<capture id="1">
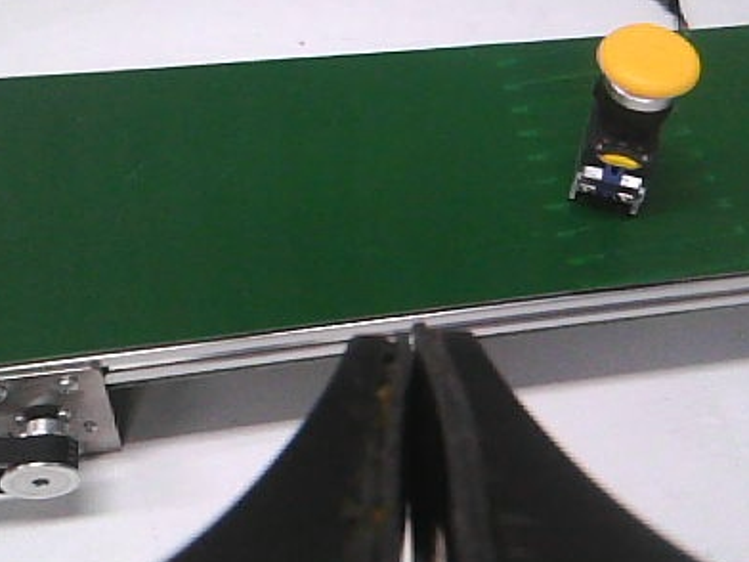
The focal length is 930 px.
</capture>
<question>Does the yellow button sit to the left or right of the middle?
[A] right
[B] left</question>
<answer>A</answer>
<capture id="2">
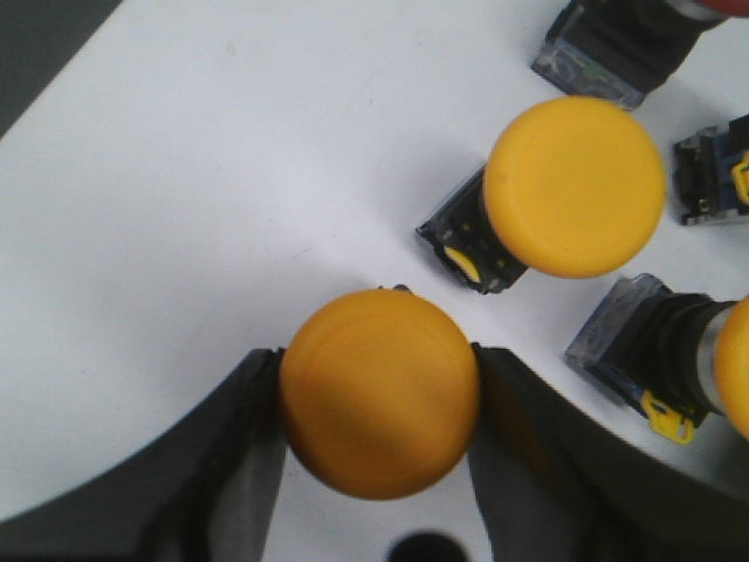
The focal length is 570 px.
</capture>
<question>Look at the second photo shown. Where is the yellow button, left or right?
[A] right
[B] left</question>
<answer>A</answer>
